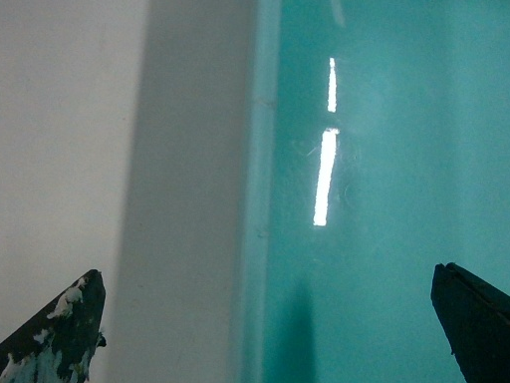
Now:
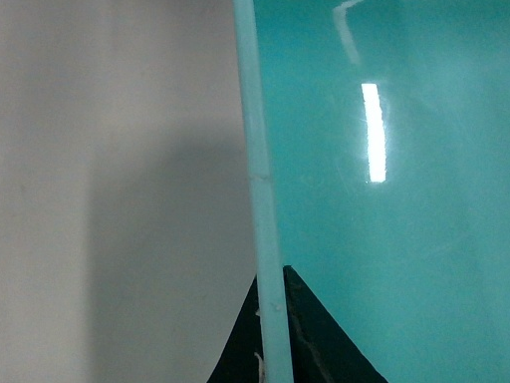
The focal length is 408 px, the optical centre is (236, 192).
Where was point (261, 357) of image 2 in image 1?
on the gripper
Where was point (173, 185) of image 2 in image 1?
[188, 116]
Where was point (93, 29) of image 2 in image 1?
out of view
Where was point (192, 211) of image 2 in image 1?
[215, 160]
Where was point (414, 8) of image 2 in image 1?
out of view
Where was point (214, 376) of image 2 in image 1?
on the gripper
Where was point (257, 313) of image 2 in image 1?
on the gripper
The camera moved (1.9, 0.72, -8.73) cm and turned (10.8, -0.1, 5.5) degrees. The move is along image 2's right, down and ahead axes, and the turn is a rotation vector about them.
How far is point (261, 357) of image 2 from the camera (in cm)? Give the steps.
In image 1: it moves with the camera, so can't triangulate
Estimated depth ≈ 6.9 cm
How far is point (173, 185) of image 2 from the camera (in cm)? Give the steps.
In image 1: (188, 116)
Lens distortion: small
With the camera's turn undone = (188, 116) rotated by (-10.8, 0.1, -5.5) degrees = (186, 198)
Shift in x = 186 - 173 = 13 px
Pixels from centre = 186 - 236 = -50 px
Depth = (focal length * move right - pixels from centre * move ahead) / shift = (408 * 1.9 - (-50) * (-8.73)) / 13 = (775.2 - 436.5) / 13 = 338.7 / 13 = 26.1 cm
